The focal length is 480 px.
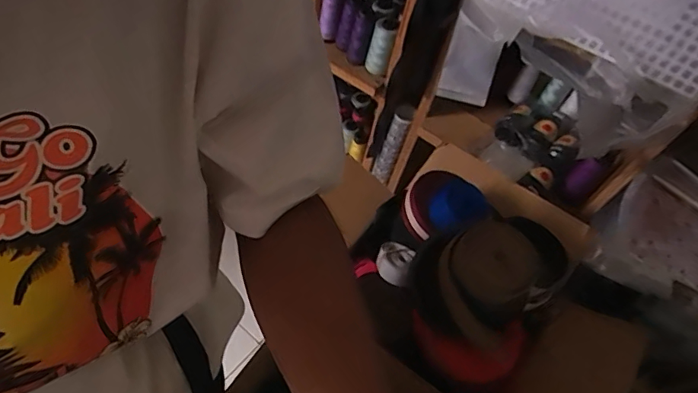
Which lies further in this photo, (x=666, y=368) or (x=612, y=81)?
(x=666, y=368)

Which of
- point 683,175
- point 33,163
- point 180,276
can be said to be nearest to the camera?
point 33,163

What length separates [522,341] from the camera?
0.670 m

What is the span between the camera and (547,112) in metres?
0.987

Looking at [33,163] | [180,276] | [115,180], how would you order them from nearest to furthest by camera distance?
1. [33,163]
2. [115,180]
3. [180,276]

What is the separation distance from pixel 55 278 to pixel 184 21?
0.137 metres

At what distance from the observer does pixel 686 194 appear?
34.52 inches

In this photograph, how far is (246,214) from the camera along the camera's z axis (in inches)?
11.18

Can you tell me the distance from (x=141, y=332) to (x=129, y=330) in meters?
0.012

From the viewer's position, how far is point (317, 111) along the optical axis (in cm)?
32.2

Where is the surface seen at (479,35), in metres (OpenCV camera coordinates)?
(0.173, -0.221, 0.692)

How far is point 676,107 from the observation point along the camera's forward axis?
622 millimetres

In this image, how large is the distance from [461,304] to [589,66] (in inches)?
13.88

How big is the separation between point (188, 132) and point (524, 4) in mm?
554

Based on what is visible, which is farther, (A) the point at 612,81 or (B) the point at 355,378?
(A) the point at 612,81

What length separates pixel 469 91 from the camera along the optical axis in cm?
74.1

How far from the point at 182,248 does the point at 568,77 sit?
0.590m

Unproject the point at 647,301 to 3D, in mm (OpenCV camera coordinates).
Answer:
(474, 170, 848)

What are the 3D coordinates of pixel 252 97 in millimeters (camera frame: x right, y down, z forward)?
(-55, -55, 264)

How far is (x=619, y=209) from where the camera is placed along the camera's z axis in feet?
2.697

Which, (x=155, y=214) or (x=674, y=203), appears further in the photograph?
(x=674, y=203)

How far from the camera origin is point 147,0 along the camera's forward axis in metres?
0.203

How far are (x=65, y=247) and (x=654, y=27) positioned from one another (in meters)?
0.669
